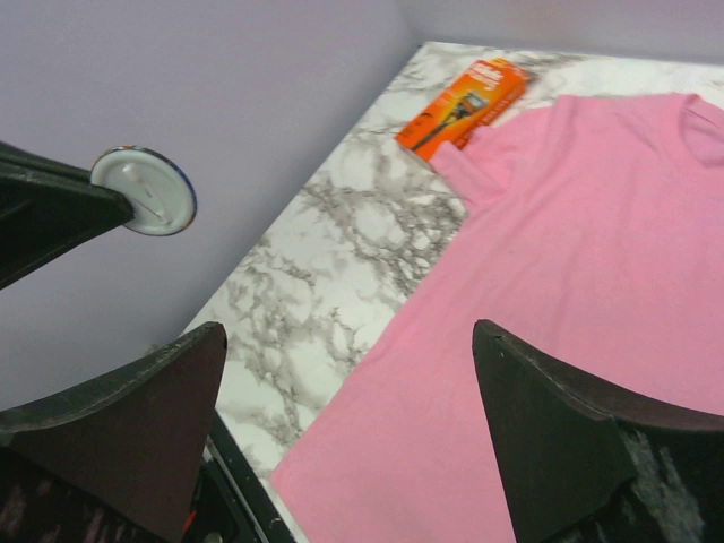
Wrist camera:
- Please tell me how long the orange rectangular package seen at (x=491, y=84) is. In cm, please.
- 19.5 cm.
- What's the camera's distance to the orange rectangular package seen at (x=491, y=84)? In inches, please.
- 25.1 in.
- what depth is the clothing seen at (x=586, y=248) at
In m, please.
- 0.470 m.
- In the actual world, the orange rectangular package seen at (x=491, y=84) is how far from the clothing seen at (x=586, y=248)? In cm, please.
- 30.3 cm.
